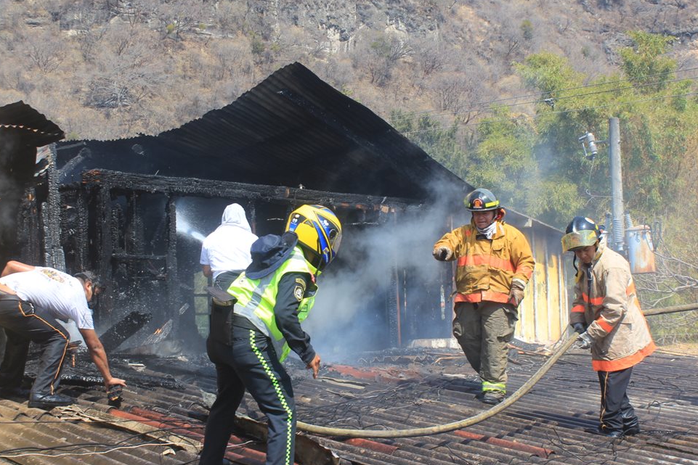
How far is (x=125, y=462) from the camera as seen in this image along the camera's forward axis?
3.94 meters

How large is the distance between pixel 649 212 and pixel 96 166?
23.9 m

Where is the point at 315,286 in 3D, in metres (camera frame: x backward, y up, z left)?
(-3.77, -0.30, 0.19)

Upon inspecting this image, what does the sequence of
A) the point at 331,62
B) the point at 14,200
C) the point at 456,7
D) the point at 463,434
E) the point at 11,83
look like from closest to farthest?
1. the point at 463,434
2. the point at 14,200
3. the point at 11,83
4. the point at 331,62
5. the point at 456,7

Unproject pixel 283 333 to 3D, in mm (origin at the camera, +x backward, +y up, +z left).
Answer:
(-3558, -534, 345)

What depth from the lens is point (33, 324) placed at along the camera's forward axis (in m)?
5.69

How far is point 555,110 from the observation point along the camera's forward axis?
32.1 metres

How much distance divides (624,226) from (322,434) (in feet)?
49.5

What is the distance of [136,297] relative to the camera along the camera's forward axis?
1012cm

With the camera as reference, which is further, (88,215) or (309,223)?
(88,215)

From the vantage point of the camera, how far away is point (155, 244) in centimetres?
1085

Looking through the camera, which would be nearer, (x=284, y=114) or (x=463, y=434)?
(x=463, y=434)

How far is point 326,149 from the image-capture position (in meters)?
12.2

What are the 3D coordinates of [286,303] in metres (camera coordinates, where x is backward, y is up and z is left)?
(-3.54, -0.37, 0.33)

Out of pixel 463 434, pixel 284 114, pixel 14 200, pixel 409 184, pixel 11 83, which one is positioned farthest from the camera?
pixel 11 83

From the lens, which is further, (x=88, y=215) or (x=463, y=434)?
(x=88, y=215)

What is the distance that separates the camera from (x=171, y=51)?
42886 millimetres

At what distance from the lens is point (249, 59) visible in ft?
143

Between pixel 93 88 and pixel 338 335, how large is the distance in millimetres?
27504

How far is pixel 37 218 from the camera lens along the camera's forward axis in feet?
29.3

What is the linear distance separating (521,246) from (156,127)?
1186 inches

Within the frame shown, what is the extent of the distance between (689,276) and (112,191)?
52.8 ft

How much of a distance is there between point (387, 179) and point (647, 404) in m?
7.73
